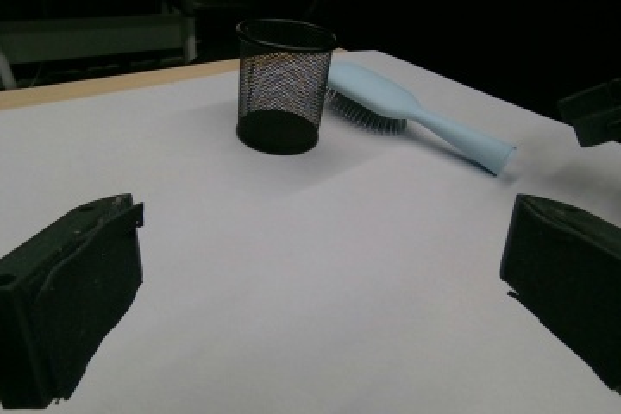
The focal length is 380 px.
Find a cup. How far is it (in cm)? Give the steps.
Pixel: (275, 118)
Opposite edges: (240, 87), (325, 87)
Size in pixels = 325 - 240 = 85 px
True size ≈ 7.4 cm
Depth = focal length * true size / size in pixels = 380 * 7.4 / 85 = 33.1 cm
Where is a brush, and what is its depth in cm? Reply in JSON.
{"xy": [366, 99], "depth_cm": 39.4}
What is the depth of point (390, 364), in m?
0.199
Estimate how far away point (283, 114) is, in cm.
32.8
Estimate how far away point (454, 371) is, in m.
0.201
